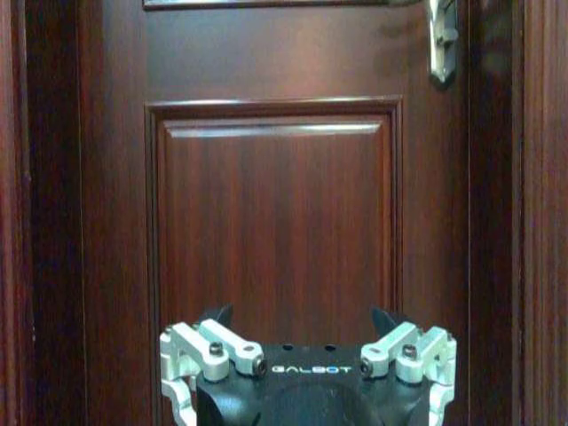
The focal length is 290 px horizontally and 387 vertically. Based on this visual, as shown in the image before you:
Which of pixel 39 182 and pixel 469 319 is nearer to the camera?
pixel 39 182

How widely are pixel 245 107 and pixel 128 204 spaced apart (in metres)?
0.250

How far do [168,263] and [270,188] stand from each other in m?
0.214

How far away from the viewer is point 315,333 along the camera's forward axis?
0.548 meters

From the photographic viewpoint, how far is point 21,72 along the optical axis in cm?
41.7

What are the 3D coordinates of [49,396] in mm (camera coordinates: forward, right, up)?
(451, -376, -216)

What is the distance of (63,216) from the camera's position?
1.574 feet

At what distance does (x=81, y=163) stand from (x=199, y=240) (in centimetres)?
23.4

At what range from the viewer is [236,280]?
20.97 inches

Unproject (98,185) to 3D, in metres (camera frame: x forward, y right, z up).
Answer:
(0.521, -0.345, 0.038)

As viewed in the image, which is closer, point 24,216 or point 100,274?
point 24,216

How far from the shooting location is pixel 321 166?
0.528 metres

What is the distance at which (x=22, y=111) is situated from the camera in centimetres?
41.7

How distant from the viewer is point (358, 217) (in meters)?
0.531

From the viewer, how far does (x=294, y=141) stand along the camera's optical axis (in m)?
0.526

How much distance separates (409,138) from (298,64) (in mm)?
225

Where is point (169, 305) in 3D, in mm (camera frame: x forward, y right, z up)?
(532, -219, -128)

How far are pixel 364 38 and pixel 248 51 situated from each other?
8.19 inches

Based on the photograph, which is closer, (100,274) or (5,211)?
(5,211)

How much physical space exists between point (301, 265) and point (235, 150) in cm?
19.8

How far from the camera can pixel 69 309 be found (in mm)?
490
